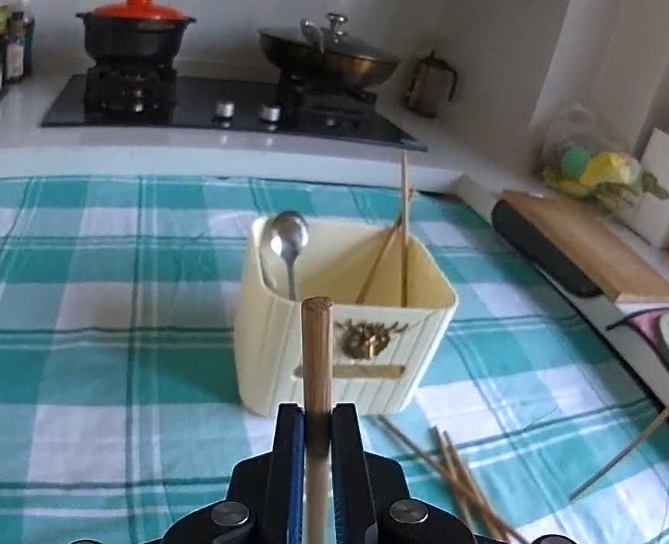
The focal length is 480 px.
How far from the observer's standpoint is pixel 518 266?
0.760m

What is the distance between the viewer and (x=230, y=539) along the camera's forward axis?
0.072 metres

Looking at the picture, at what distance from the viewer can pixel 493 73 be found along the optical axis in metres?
1.120

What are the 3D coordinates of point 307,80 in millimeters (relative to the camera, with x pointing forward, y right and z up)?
(958, -53, 405)

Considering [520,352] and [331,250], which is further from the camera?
[520,352]

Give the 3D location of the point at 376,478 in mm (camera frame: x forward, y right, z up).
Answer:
(94, 9, -43)

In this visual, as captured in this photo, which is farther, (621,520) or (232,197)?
(232,197)

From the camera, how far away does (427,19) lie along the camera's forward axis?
1.285 meters

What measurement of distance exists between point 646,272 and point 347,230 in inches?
23.24

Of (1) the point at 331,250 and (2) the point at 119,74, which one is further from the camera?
(2) the point at 119,74

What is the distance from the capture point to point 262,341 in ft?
1.159

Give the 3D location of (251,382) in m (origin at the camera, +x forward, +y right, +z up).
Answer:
(0.380, -0.068, -0.089)

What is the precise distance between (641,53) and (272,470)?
122.3 cm

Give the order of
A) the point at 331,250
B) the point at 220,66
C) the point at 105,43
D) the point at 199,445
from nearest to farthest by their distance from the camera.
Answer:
the point at 199,445 < the point at 331,250 < the point at 105,43 < the point at 220,66

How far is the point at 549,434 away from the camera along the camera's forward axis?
449 mm

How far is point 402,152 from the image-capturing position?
0.927 meters

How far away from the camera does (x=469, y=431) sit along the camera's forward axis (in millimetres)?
431

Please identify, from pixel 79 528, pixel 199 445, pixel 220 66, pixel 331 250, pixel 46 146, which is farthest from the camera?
pixel 220 66

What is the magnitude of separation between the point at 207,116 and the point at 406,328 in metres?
0.655

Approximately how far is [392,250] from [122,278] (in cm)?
29.3

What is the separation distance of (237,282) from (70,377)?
8.90 inches

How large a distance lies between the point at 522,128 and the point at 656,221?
0.385 m

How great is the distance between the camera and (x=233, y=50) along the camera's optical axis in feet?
3.813
